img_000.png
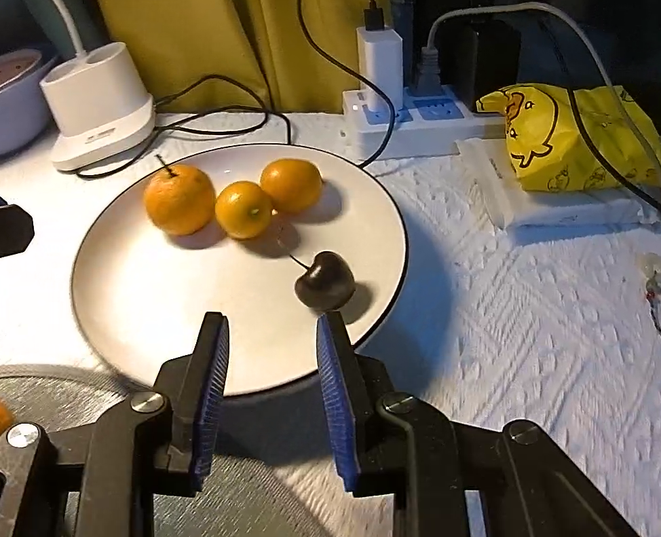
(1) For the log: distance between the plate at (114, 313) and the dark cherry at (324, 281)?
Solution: around 11.1 centimeters
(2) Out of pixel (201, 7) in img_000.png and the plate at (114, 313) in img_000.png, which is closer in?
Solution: the plate at (114, 313) in img_000.png
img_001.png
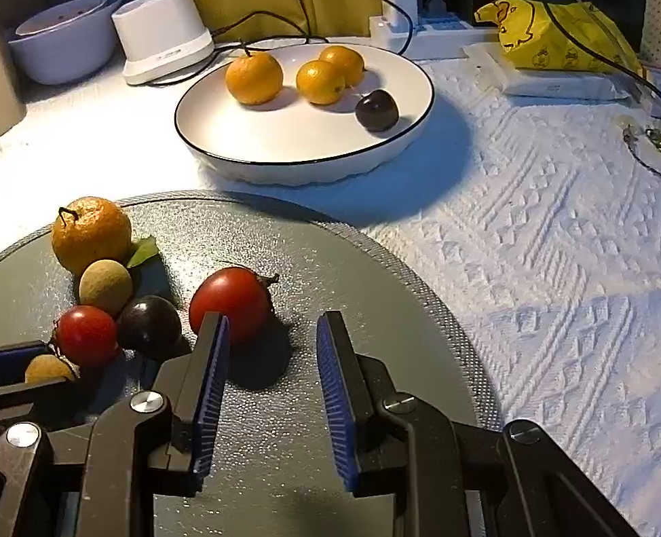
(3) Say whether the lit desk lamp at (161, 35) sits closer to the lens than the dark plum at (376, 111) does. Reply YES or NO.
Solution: NO
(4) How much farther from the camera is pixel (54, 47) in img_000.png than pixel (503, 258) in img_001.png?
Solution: 10.5 centimeters
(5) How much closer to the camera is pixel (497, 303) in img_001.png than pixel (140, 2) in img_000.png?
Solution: 9.9 centimeters
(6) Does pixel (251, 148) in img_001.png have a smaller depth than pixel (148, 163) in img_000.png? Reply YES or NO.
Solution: YES
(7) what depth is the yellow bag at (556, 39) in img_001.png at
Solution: around 25.4 centimeters
